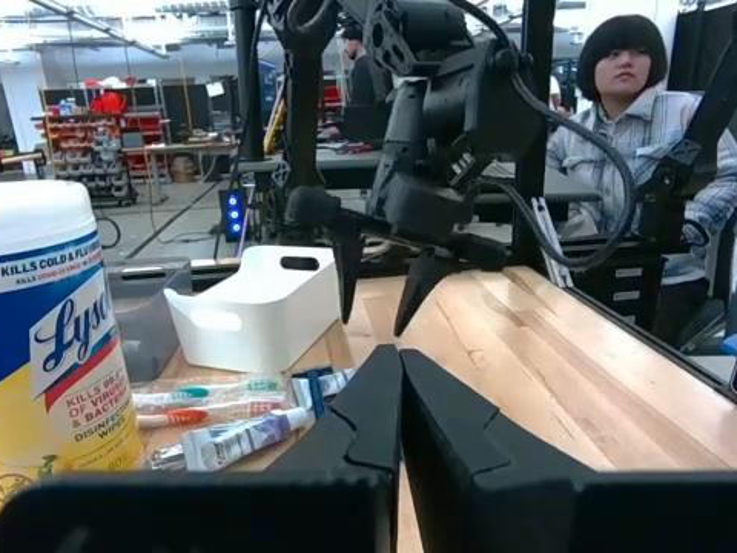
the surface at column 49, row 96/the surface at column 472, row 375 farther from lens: the surface at column 49, row 96
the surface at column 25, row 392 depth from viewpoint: 24 cm
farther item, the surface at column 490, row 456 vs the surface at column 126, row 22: the surface at column 126, row 22
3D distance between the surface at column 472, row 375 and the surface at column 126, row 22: 444 cm
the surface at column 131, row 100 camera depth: 390 cm
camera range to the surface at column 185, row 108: 399 cm
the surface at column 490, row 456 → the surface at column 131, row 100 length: 452 cm
